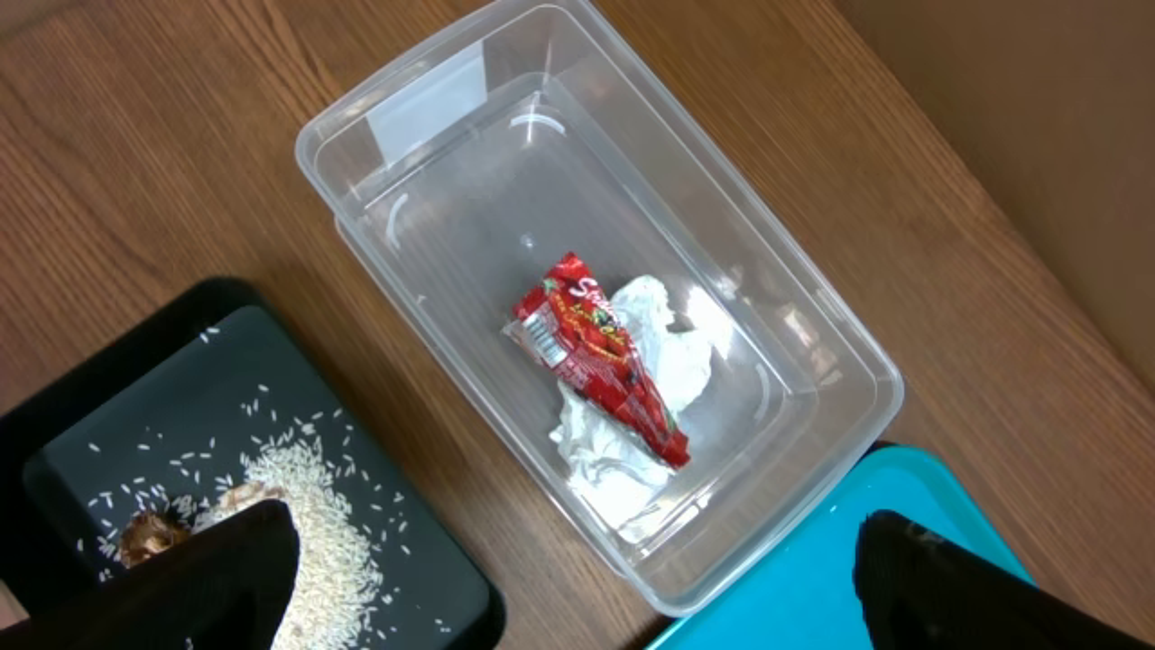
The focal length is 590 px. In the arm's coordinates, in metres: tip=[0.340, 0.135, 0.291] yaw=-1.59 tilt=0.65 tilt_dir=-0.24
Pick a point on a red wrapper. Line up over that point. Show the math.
Red wrapper: at (571, 333)
Going straight down, the gripper lands at: (499, 456)
Offset right in the image ≈ 0.037 m
Offset up in the image ≈ 0.072 m
Image right, in the arm's axes = (cos(yaw), sin(yaw)) = (cos(-1.59), sin(-1.59)) = (-0.019, -1.000)
Image up, in the arm's axes = (-sin(yaw), cos(yaw)) = (1.000, -0.019)
Move = offset right × image right + offset up × image up = 0.037 × (-0.019, -1.000) + 0.072 × (1.000, -0.019) = (0.071, -0.038) m
Goal = tip + move = (0.340, 0.135) + (0.071, -0.038) = (0.411, 0.097) m
Distance to move = √(0.071² + (-0.038)²) = 0.081 m
Already lined up (within 0.02 m)? 0.081 ≥ 0.02, so no
